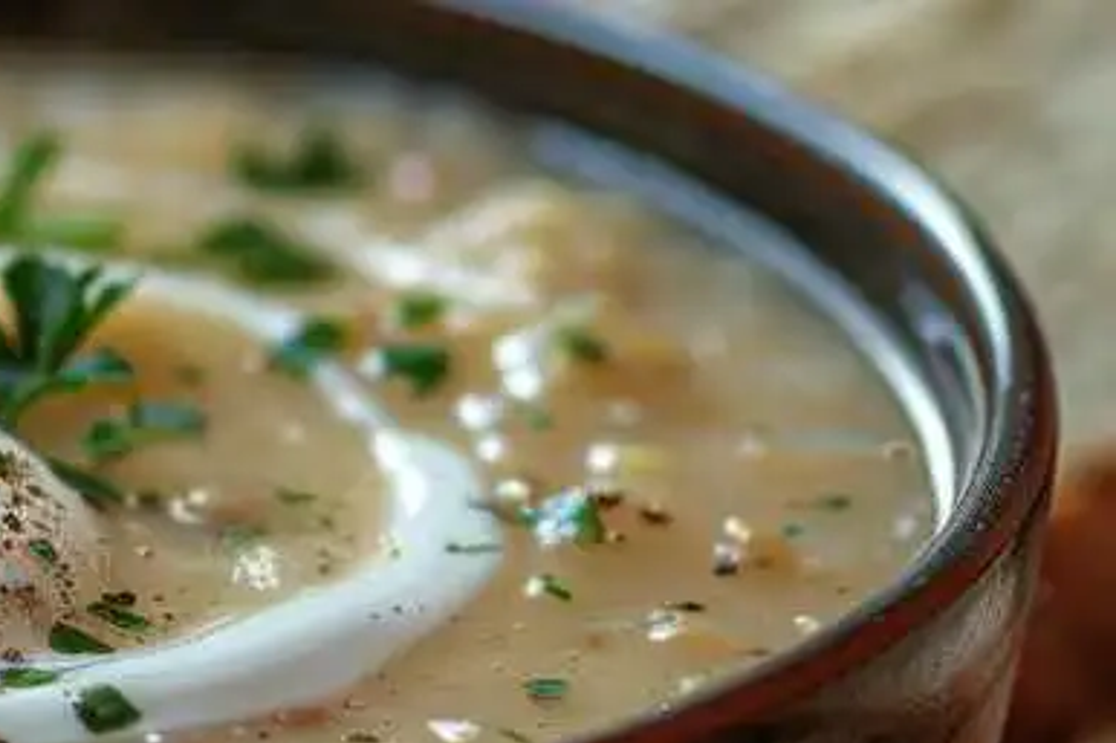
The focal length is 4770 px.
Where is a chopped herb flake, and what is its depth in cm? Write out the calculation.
Pixel: (264, 255)
Endpoints: (200, 238), (333, 273)
Size in the image = sqrt((333 - 200)^2 + (273 - 238)^2) = 138 px
Physical size ≈ 1.1 cm
Depth = focal length * physical size / size in the image = 4770 * 1.1 / 138 = 38.0 cm
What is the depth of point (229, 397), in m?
0.348
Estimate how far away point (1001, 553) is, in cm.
30.1
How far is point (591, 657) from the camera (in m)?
0.311
